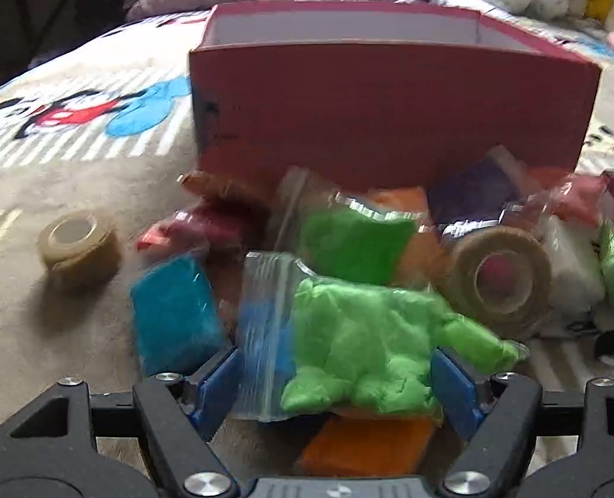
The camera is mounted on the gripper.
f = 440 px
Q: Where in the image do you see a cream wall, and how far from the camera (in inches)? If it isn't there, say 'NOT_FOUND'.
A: NOT_FOUND
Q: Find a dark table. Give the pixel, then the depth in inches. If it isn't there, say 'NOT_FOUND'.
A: NOT_FOUND
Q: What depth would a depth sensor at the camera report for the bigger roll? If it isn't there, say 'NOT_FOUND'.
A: 7 inches
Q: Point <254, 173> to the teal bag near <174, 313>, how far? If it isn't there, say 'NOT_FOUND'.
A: 4 inches
